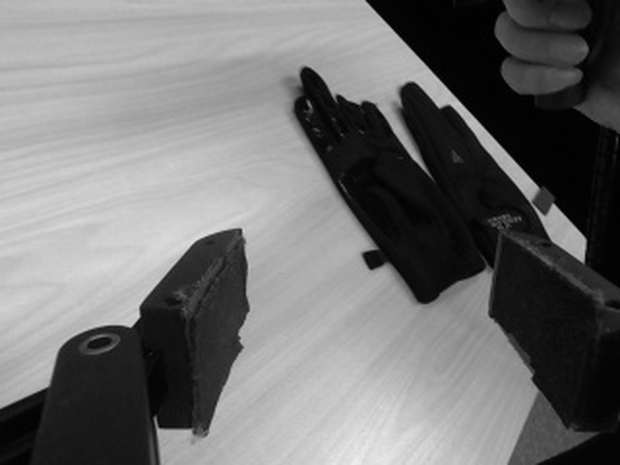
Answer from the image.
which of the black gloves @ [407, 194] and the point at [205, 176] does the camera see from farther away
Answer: black gloves @ [407, 194]
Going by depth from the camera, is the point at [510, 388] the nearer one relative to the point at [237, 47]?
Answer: yes
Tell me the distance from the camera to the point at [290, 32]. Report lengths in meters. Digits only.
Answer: 0.402
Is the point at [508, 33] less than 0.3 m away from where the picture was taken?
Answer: yes
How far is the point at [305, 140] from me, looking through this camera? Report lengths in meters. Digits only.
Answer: 0.333
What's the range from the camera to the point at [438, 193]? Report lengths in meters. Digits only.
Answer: 0.350
